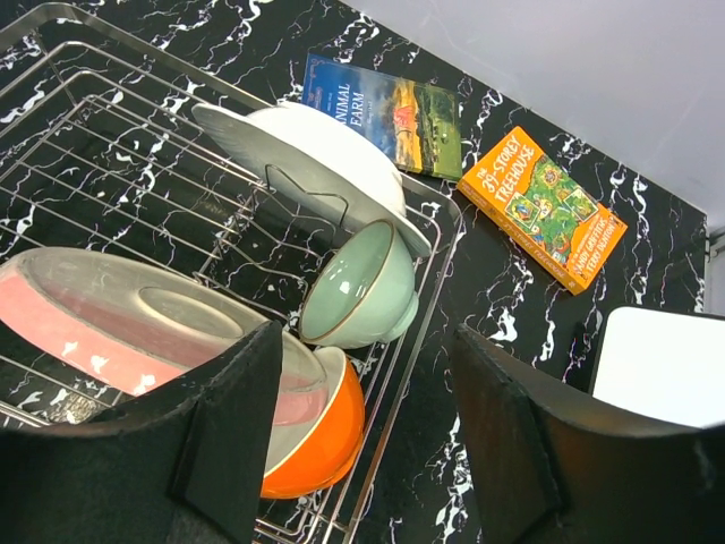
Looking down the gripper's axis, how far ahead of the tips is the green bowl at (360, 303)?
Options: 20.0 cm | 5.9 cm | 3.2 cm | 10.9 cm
10.9 cm
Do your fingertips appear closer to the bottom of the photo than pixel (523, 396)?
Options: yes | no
no
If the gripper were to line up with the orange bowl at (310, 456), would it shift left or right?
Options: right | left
left
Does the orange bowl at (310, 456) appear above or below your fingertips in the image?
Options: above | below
below
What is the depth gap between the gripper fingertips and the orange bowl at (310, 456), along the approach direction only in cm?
0.6 cm
